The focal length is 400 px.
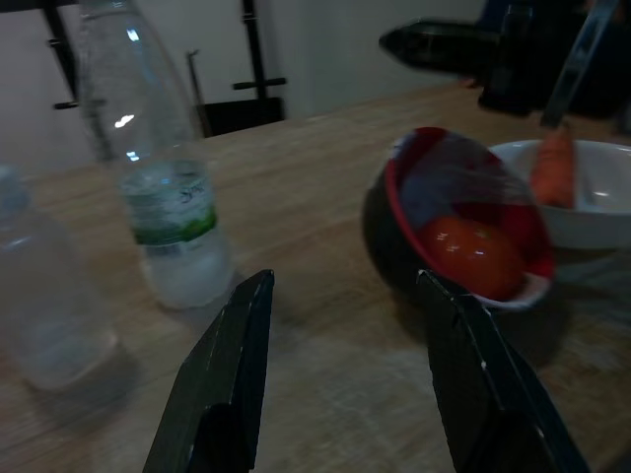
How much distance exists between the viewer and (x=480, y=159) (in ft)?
0.892

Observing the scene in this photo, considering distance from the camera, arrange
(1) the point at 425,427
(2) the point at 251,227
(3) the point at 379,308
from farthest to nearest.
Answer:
1. (2) the point at 251,227
2. (3) the point at 379,308
3. (1) the point at 425,427

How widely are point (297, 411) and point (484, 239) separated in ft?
0.488

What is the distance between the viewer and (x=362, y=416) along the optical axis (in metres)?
0.200

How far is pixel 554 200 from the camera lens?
0.981 feet

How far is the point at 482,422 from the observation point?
6.7 centimetres

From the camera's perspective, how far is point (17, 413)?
0.219 metres

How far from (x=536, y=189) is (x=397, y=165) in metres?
0.146

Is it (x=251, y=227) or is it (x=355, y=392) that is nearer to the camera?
(x=355, y=392)

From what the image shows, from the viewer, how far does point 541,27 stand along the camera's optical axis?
0.202 metres

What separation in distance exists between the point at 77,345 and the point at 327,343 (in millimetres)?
151

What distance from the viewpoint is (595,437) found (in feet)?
0.596

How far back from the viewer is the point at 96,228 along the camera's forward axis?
40.4 centimetres

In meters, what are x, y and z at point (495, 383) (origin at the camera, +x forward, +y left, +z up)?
(0.067, -0.030, -0.025)

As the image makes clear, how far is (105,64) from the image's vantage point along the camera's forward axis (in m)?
0.207

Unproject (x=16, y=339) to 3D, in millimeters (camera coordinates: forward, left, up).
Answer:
(213, 166, -54)

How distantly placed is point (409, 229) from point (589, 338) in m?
0.131

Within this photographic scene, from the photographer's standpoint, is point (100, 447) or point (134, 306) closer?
point (100, 447)

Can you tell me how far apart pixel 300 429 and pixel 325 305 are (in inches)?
3.62

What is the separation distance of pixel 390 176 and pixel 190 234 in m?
0.132

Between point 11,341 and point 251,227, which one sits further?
point 251,227

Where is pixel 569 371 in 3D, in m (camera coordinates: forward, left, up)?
(0.213, -0.138, -0.072)

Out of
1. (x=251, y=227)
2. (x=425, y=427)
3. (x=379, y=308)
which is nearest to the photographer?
(x=425, y=427)
